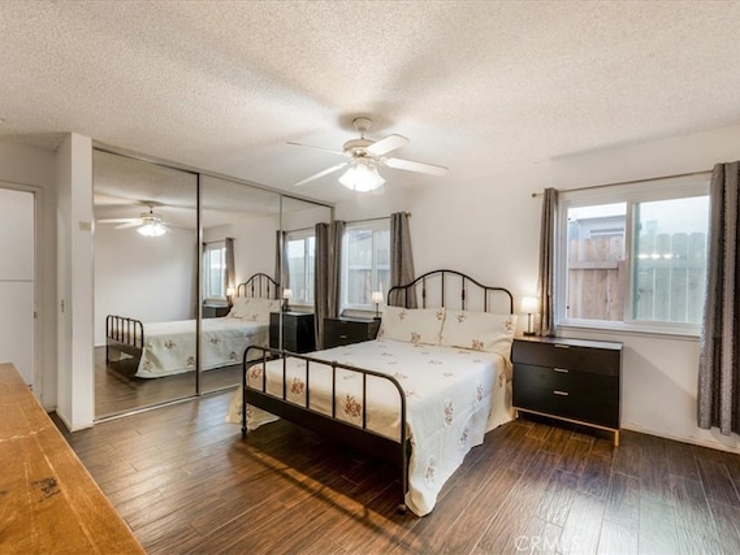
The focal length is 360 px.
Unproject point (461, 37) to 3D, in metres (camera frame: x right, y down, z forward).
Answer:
(0.48, -1.25, 1.83)

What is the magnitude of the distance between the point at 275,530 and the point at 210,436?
1.43 meters

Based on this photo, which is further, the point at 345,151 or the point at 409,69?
the point at 345,151

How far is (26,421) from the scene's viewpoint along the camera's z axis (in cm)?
125

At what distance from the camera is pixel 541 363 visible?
126 inches

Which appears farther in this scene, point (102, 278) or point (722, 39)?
point (102, 278)

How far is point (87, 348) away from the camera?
10.7 ft

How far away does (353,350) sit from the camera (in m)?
3.75

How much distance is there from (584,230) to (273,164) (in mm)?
3332

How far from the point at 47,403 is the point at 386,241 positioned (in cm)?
414

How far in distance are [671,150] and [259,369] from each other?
4.04 metres

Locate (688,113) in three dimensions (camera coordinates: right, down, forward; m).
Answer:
(2.40, -1.23, 2.59)

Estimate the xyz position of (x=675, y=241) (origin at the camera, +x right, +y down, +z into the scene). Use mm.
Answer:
(2728, -325, 3073)

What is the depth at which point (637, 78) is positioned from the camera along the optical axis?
216 cm

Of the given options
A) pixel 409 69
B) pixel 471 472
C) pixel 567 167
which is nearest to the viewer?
pixel 409 69

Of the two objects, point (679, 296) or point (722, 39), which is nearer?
point (722, 39)

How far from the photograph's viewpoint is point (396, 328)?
444 cm

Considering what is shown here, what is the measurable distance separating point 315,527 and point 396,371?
4.05 ft

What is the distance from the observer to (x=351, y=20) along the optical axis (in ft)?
5.71

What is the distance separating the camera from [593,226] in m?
3.49

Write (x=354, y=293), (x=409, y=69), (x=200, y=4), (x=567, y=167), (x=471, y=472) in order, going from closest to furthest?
1. (x=200, y=4)
2. (x=409, y=69)
3. (x=471, y=472)
4. (x=567, y=167)
5. (x=354, y=293)

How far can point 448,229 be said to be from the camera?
14.6ft

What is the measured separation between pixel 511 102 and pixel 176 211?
3.56m
